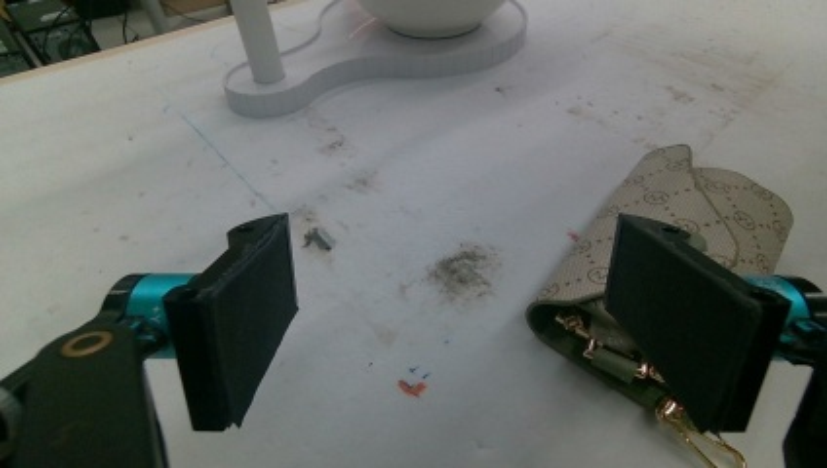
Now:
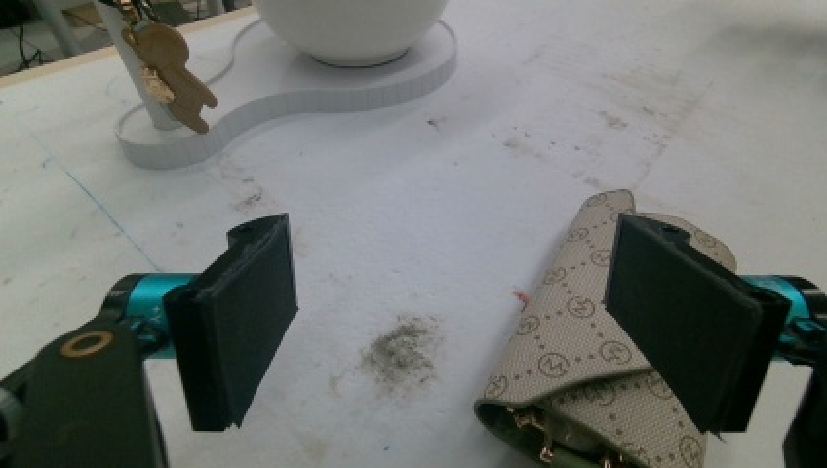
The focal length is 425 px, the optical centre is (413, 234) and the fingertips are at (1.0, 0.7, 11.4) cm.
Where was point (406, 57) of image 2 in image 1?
[477, 31]
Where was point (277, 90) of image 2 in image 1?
[358, 56]
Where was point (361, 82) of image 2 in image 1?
[435, 52]
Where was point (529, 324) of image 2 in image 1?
[581, 247]
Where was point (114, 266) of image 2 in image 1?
[222, 188]
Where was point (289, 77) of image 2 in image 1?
[369, 45]
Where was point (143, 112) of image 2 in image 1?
[246, 68]
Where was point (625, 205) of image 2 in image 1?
[681, 157]
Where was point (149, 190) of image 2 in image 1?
[248, 133]
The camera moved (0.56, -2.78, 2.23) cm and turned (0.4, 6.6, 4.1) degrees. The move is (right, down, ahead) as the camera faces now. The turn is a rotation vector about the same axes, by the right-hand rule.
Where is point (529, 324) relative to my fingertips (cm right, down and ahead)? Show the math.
Match in image 1: (581, 247)
Lens distortion: small
Without the rotation = (581, 247) rotated by (-0.4, -6.6, -4.1) degrees = (527, 240)
Disparity in y = 240 − 324 = -84 px
Pixels from centre = 240 − 234 = 6 px
Depth = (focal length × move down − pixels from centre × move ahead) / disparity = (425 × (-2.78) − 6 × 2.23) / (-84) = (-1181.5 − 13.38) / (-84) = -1194.88 / (-84) = 14.2 cm
Right of the camera = (x − centre x) × depth / focal length = (529 − 413) × 14.2 / 425 = 3.9 cm
Down from the camera = (y − centre y) × depth / focal length = (324 − 234) × 14.2 / 425 = 3.0 cm
From the fingertips = (right, down, depth) − fingertips = (3.9, 3.0, 14.2) − (1.0, 0.7, 11.4) = (2.9, 2.3, 2.8) cm
Is that point where the fingertips would close? no
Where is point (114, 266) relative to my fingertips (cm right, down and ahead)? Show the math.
Match in image 1: (222, 188)
Lens distortion: small
Without the rotation = (222, 188) rotated by (-0.4, -6.6, -4.1) degrees = (157, 205)
Disparity in y = 205 − 266 = -61 px
Pixels from centre = 205 − 234 = -29 px
Depth = (focal length × move down − pixels from centre × move ahead) / disparity = (425 × (-2.78) − (-29) × 2.23) / (-61) = (-1181.5 − (-64.67)) / (-61) = -1116.83 / (-61) = 18.3 cm
Right of the camera ≈ -13.0 cm
Down from the camera ≈ 1.4 cm
From the fingertips = (right, down, depth) − fingertips = (-13.0, 1.4, 18.3) − (1.0, 0.7, 11.4) = (-14.0, 0.7, 6.9) cm
Is that point where the fingertips would close? no
